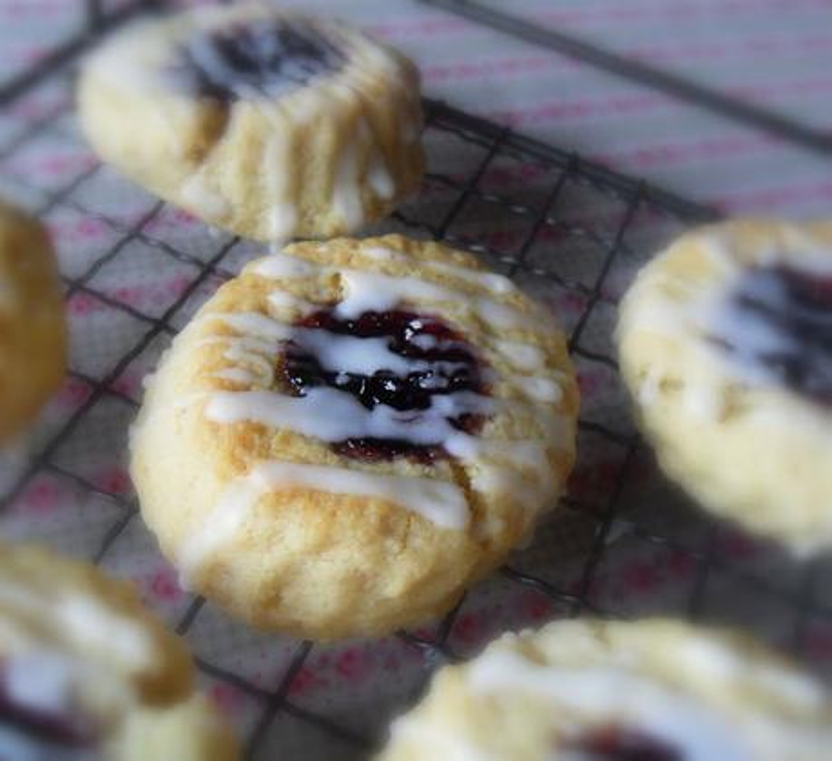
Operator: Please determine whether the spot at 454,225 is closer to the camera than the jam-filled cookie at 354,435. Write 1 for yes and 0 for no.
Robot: 0
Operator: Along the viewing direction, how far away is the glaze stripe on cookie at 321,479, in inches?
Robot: About 8.4 in from the camera.
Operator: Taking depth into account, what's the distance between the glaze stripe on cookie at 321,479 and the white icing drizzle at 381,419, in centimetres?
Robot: Around 1.1 cm, point to point.
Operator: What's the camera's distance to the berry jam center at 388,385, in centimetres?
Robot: I'd say 22.5 cm.
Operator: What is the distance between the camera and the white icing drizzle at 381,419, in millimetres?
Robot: Around 221 mm.
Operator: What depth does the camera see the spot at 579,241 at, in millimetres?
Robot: Somewhere near 283 mm.
